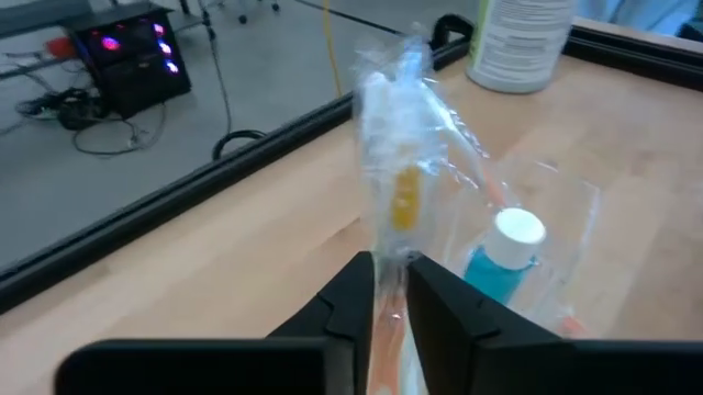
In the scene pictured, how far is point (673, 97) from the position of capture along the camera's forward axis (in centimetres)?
43.3

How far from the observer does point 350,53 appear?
258.9 cm

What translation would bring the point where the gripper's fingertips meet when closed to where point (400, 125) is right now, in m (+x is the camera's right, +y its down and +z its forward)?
(0.007, -0.048, 0.025)

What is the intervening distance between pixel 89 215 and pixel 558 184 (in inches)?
69.35

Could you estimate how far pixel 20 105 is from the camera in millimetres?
2148

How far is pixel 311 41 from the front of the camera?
9.067 ft

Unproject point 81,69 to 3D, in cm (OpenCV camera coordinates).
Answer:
(-166.3, -80.3, 214.8)

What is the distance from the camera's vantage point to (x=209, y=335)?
0.758 feet

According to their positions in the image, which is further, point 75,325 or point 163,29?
point 163,29

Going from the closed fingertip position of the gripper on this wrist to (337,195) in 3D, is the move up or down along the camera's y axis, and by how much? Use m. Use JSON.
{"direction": "up", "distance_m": 0.024}

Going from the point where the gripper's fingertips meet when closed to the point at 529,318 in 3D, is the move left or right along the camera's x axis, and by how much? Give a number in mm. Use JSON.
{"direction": "right", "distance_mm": 106}

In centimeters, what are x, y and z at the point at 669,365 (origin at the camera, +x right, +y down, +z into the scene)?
(3.1, 1.6, 3.5)

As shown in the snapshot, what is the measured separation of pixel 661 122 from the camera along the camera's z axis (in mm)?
394

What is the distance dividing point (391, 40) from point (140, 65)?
66.76 inches

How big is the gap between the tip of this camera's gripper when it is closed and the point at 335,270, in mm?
160

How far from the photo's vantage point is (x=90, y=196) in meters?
1.582

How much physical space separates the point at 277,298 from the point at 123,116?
2.305 metres

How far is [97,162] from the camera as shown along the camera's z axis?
1.760 m

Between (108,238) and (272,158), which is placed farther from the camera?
(272,158)

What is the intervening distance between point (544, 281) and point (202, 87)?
2449 mm

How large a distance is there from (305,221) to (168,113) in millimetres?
2130

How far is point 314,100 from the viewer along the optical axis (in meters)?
2.118

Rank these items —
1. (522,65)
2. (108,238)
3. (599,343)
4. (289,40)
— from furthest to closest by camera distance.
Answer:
(289,40) → (522,65) → (108,238) → (599,343)

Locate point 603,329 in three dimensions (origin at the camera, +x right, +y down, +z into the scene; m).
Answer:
(0.161, 0.083, 0.227)

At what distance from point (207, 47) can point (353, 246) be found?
297.8 centimetres

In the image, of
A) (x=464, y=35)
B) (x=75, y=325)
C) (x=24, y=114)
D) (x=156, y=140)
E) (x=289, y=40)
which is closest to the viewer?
(x=75, y=325)

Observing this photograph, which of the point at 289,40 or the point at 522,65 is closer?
the point at 522,65
